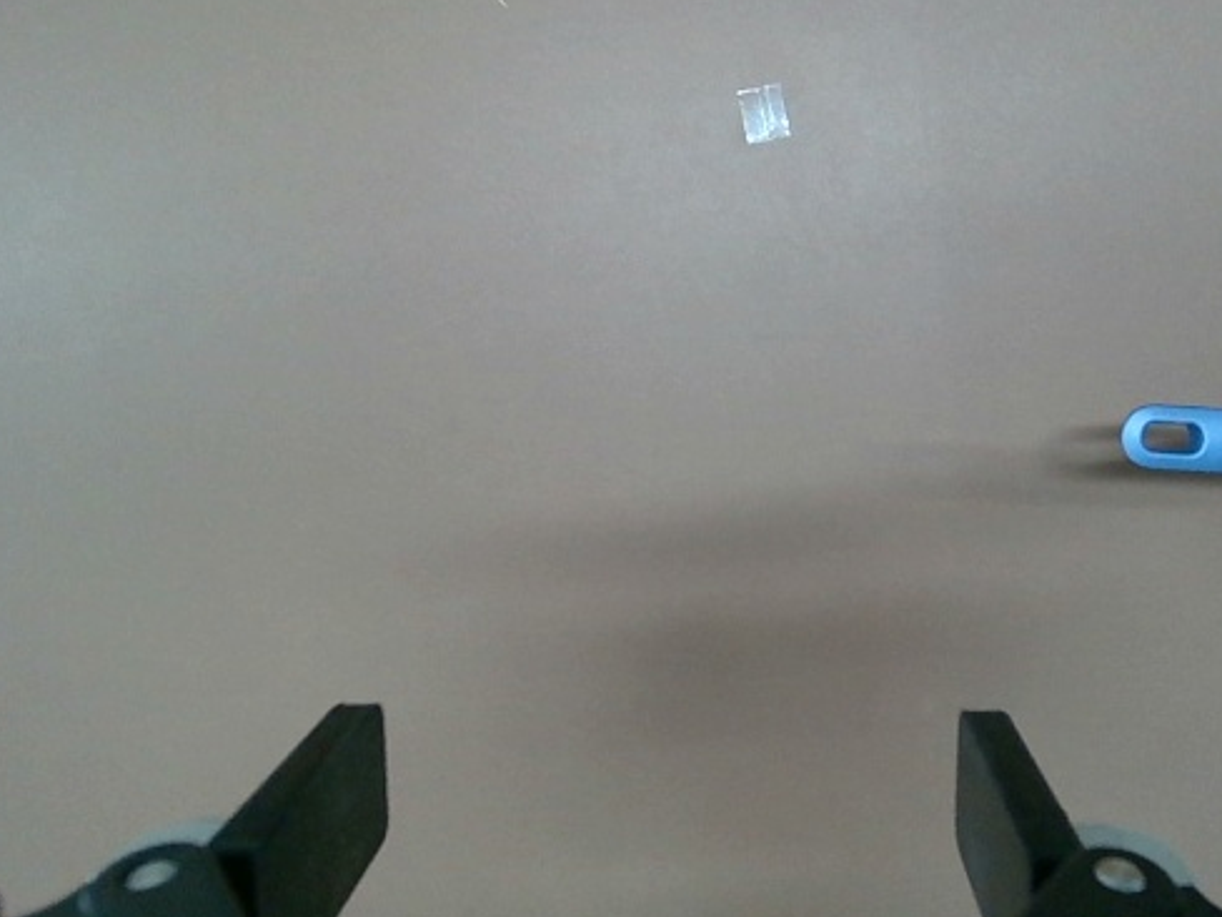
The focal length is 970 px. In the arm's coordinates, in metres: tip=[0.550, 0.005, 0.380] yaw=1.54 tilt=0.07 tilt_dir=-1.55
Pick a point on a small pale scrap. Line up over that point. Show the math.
Small pale scrap: at (767, 113)
Going straight down, the gripper lands at: (766, 407)
Gap right in the image ≈ 0.004 m
Gap up in the image ≈ 0.162 m
Image right, in the arm's axes = (cos(yaw), sin(yaw)) = (cos(1.54), sin(1.54)) = (0.031, 1.000)
Image up, in the arm's axes = (-sin(yaw), cos(yaw)) = (-1.000, 0.031)
Move = gap right × image right + gap up × image up = 0.004 × (0.031, 1.000) + 0.162 × (-1.000, 0.031) = (-0.162, 0.009) m
New position = tip + move = (0.550, 0.005) + (-0.162, 0.009) = (0.388, 0.014) m
Length of the move = √((-0.162)² + 0.009²) = 0.162 m
Lined up before the move (within 0.02 m)? 0.162 ≥ 0.02, so no
